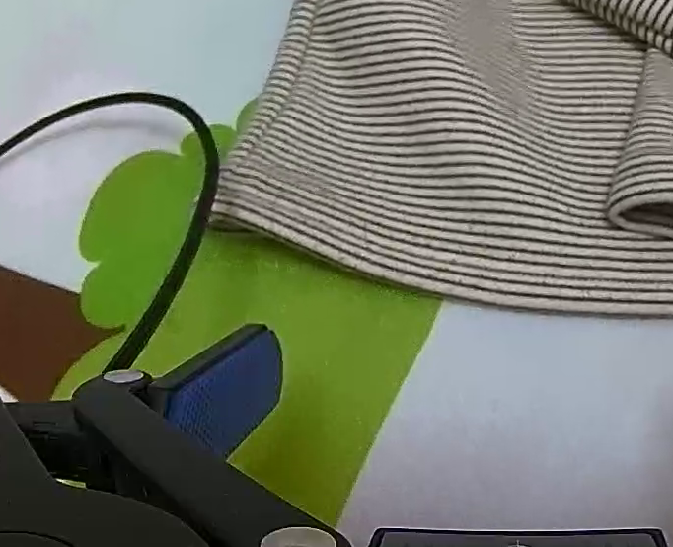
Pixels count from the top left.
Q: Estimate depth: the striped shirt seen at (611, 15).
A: about 24.0 centimetres
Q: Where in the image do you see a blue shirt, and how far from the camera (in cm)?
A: no blue shirt visible
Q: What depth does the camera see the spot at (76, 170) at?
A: about 28.9 centimetres
